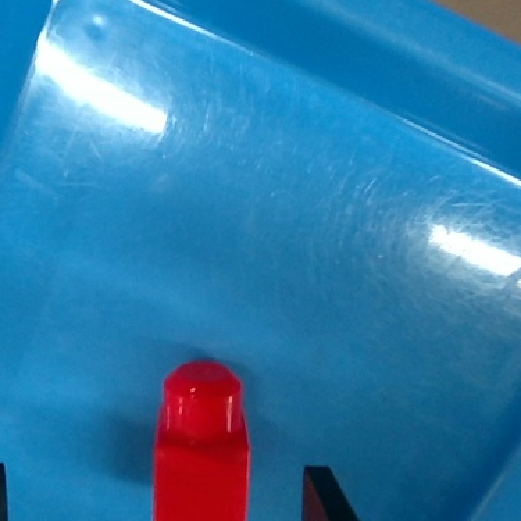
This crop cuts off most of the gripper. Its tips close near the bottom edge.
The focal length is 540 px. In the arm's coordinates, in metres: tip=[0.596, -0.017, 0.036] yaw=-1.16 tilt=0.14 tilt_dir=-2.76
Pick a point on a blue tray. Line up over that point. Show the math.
Blue tray: pixel (295, 166)
Going straight down, the gripper lands at: (155, 489)
Error right in the picture ≈ 0.049 m
Error up in the picture ≈ 0.099 m
Picture right, in the arm's axes = (cos(yaw), sin(yaw)) = (cos(-1.16), sin(-1.16)) = (0.399, -0.917)
Picture up, in the arm's axes = (-sin(yaw), cos(yaw)) = (0.917, 0.399)
Move = error right × picture right + error up × picture up = 0.049 × (0.399, -0.917) + 0.099 × (0.917, 0.399) = (0.110, -0.005) m
New position = tip + move = (0.596, -0.017) + (0.110, -0.005) = (0.706, -0.022) m
Length of the move = √(0.110² + (-0.005)²) = 0.110 m
Lined up before moving (within 0.02 m)? 0.110 ≥ 0.02, so no
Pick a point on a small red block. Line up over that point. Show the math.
Small red block: pixel (203, 457)
Going straight down, the gripper lands at: (155, 489)
Error right in the picture ≈ 0.016 m
Error up in the picture ≈ 0.012 m
Picture right, in the arm's axes = (cos(yaw), sin(yaw)) = (cos(-1.16), sin(-1.16)) = (0.399, -0.917)
Picture up, in the arm's axes = (-sin(yaw), cos(yaw)) = (0.917, 0.399)
Move = error right × picture right + error up × picture up = 0.016 × (0.399, -0.917) + 0.012 × (0.917, 0.399) = (0.017, -0.010) m
New position = tip + move = (0.596, -0.017) + (0.017, -0.010) = (0.613, -0.027) m
Length of the move = √(0.017² + (-0.010)²) = 0.01972 m
Lined up before moving (within 0.02 m)? 0.01972 < 0.02, so yes
